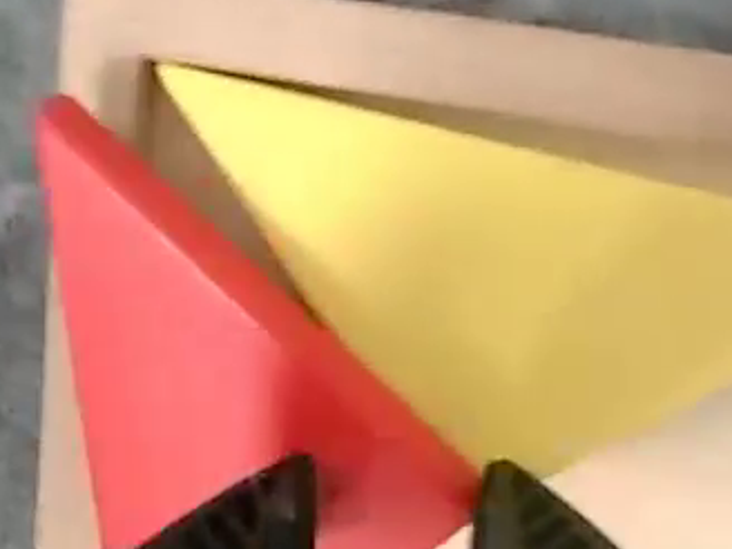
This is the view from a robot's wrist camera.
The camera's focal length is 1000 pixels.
<question>How far from the camera would you say the surface at (472, 302) is?</question>
<answer>Close to 12.0 centimetres.</answer>
<question>Check whether the distance from the camera to the large yellow triangle at (532, 253) exceeds 30 centimetres. (Y/N)</question>
<answer>N</answer>
<question>I want to know how far the square wooden tray at (554, 50) is from the camera.</question>
<answer>The depth is 11.5 centimetres.</answer>
<question>camera to the large red triangle at (177, 376) distance pls</question>
<answer>It's 11.9 centimetres away.</answer>
<question>Is the surface at (581, 409) less than 9 centimetres from the camera? (Y/N)</question>
<answer>N</answer>
<question>So how far away from us is the surface at (596, 384) in this picture?</question>
<answer>12.0 centimetres from the camera.</answer>
<question>the camera and the surface at (516, 349) less than 20 centimetres apart? (Y/N)</question>
<answer>Y</answer>
<question>Please report the distance between the lens and the surface at (239, 14).</question>
<answer>Somewhere near 11.7 centimetres.</answer>
